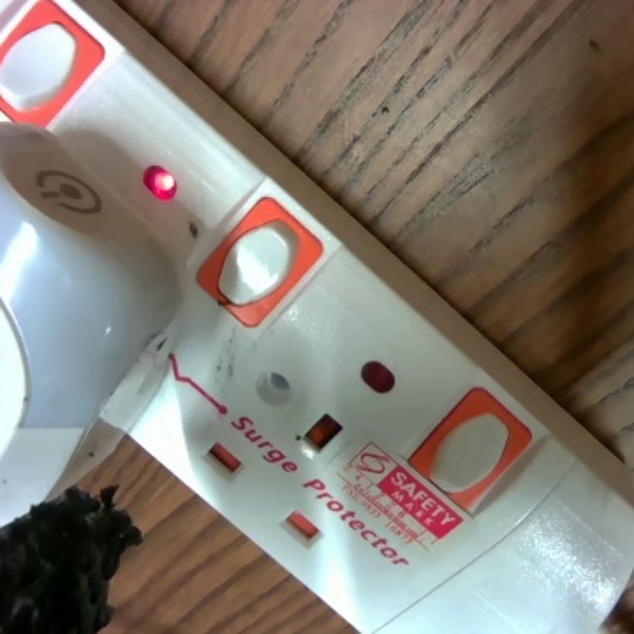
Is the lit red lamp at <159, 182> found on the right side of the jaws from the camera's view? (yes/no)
No.
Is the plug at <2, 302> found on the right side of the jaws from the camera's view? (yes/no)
No.
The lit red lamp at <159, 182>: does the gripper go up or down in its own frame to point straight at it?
up
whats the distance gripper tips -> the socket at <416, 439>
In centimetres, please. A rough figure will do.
2
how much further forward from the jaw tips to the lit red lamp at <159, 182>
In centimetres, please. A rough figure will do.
3
